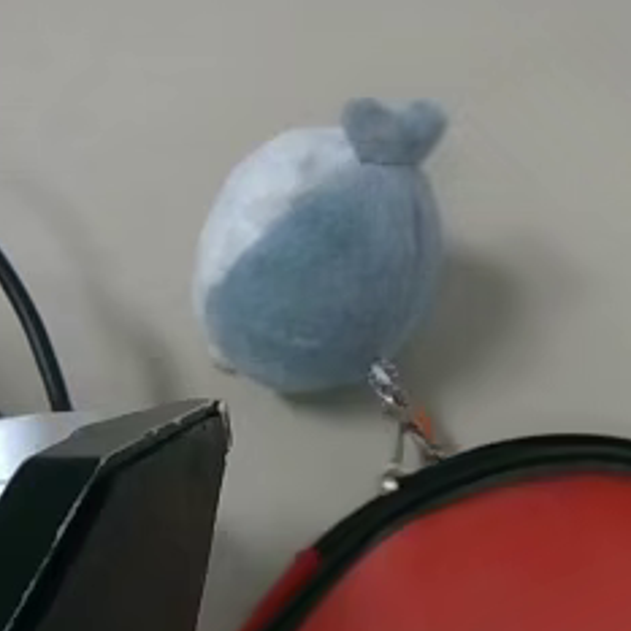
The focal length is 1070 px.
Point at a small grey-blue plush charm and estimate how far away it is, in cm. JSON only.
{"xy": [320, 247], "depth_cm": 28.7}
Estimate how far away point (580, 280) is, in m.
0.368
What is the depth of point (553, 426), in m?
0.327
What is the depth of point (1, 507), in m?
0.073
